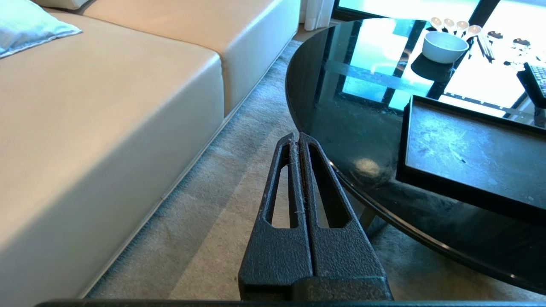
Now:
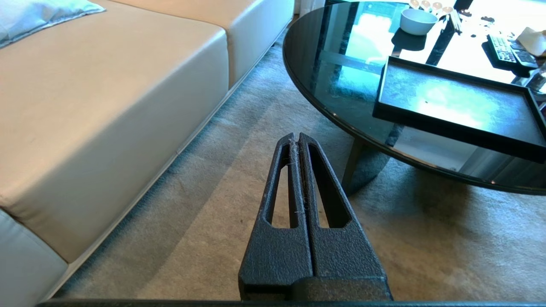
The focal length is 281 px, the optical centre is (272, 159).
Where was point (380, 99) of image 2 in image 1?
[406, 160]
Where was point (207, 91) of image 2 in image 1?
[198, 124]
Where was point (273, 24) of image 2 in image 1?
[276, 40]
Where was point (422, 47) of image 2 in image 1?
[449, 78]
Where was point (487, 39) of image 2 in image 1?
[524, 68]
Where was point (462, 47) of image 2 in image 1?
[494, 77]
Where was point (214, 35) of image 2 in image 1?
[206, 62]
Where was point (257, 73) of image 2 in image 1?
[257, 92]
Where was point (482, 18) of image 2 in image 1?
[515, 40]
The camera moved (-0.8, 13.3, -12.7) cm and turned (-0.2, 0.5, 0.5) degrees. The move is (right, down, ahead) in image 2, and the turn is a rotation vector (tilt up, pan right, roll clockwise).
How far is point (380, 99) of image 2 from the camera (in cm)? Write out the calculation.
Same point in image 1: (406, 160)
Lens distortion: small
Without the rotation = (406, 160) rotated by (0.2, -0.5, -0.5) degrees = (403, 158)
Shift in y = 158 - 99 = 59 px
Pixels from centre = 158 - 159 = -1 px
Depth = (focal length * move down - pixels from centre * move ahead) / shift = (281 * 13.3 - (-1) * (-12.7)) / 59 = (3737.3 - 12.7) / 59 = 3724.6 / 59 = 63.1 cm
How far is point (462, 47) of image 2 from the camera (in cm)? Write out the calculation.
Same point in image 1: (494, 77)
Lens distortion: small
Without the rotation = (494, 77) rotated by (0.2, -0.5, -0.5) degrees = (490, 75)
Shift in x = 490 - 462 = 28 px
Pixels from centre = 490 - 272 = 218 px
Depth = (focal length * move right - pixels from centre * move ahead) / shift = (281 * (-0.8) - 218 * (-12.7)) / 28 = (-224.8 - (-2768.6)) / 28 = 2543.8 / 28 = 90.9 cm
